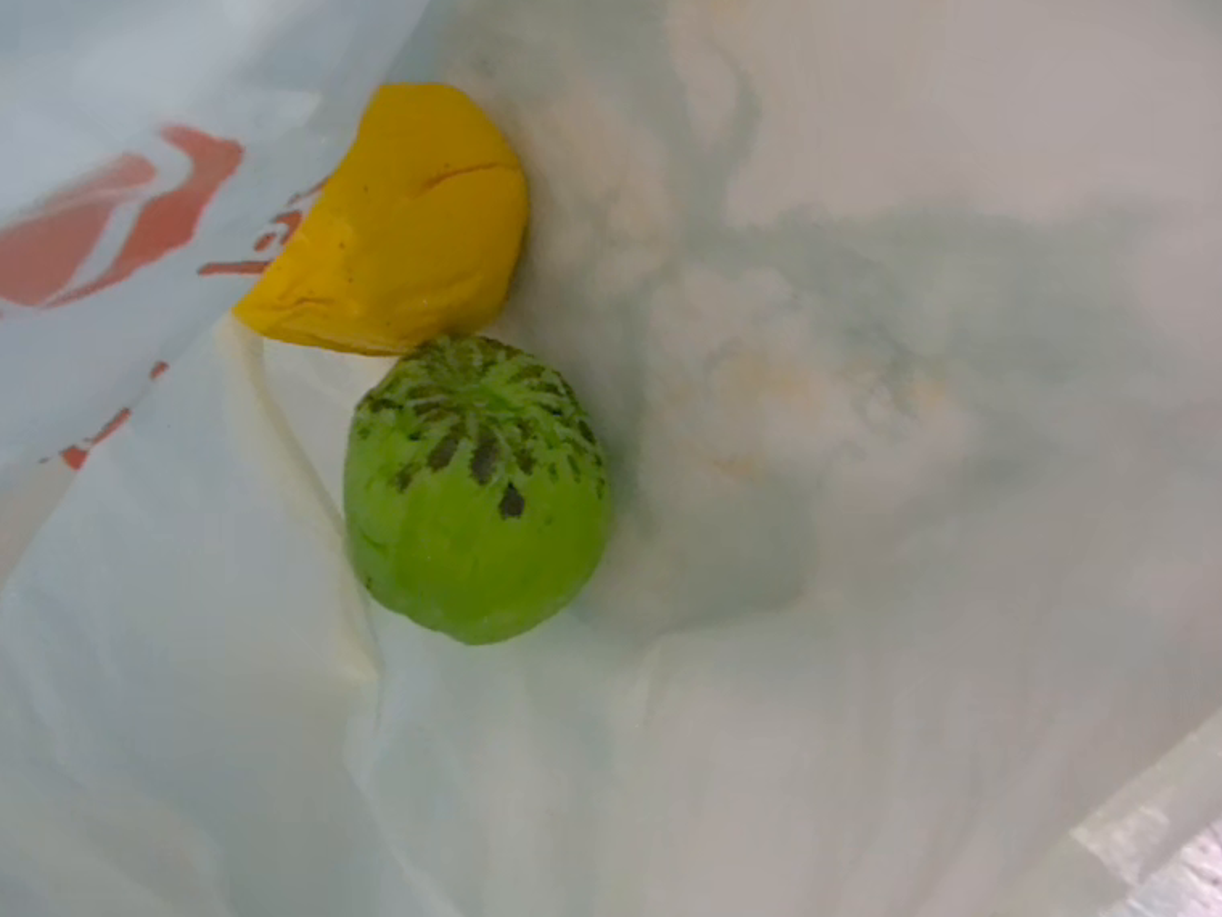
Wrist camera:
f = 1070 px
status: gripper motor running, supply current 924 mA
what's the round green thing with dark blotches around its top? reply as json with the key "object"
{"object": "a round green fruit-like item"}

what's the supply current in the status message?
the supply current is 924 mA.

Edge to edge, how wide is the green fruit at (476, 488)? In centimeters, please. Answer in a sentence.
The green fruit at (476, 488) measures 6.3 cm across.

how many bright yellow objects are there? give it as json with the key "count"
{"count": 1}

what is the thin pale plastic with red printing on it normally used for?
it looks like a plastic bag, which is normally used for carrying things like shopping.

